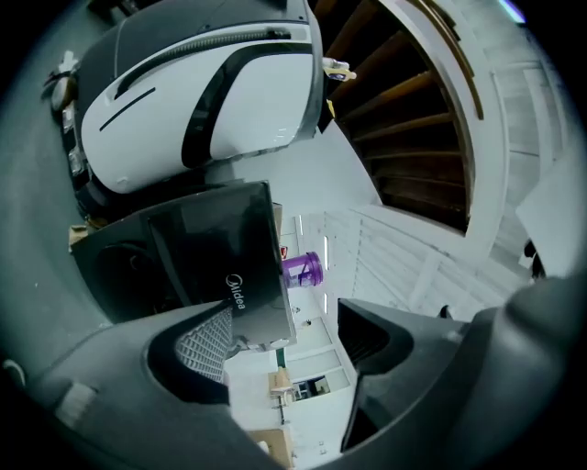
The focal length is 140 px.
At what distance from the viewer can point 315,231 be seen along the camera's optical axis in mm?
5255

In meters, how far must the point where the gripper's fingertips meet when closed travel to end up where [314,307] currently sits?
7.275

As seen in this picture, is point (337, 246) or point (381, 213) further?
point (337, 246)

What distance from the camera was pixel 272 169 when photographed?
4.842ft

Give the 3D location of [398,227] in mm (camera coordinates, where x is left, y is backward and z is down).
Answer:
(-1394, -1542, -83)

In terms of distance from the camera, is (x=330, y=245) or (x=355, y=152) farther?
(x=330, y=245)

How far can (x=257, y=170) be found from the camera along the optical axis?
4.751ft

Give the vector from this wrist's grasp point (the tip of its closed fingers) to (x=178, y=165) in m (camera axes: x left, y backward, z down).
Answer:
(0.382, -0.248, -0.279)

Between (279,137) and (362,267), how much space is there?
3204 mm

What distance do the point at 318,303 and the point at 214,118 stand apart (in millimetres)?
7359

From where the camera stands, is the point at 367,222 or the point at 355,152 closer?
the point at 355,152

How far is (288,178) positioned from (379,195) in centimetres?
134.3

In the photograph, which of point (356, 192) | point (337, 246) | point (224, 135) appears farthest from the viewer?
point (337, 246)

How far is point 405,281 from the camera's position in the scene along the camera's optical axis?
174.3 centimetres

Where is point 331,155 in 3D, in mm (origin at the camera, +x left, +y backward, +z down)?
(-488, -1516, -946)

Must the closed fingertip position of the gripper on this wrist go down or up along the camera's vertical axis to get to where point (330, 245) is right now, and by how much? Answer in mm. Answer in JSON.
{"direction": "down", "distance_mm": 338}

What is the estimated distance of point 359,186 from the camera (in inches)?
69.57

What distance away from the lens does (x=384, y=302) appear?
226.5 centimetres

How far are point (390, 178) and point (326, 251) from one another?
11.182 ft

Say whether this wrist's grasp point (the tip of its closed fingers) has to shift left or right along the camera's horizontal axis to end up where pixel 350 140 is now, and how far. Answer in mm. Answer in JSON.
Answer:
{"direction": "right", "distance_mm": 723}

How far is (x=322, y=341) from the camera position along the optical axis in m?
4.966

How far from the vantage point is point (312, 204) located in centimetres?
177.4

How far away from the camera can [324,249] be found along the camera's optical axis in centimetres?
479.6

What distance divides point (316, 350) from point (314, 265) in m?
6.210

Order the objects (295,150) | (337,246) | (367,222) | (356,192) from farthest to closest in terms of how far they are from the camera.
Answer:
(337,246) → (367,222) → (356,192) → (295,150)

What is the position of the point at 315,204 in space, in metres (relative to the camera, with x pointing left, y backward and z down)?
(-0.324, -1.783, -0.387)

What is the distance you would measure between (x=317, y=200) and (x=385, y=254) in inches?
62.64
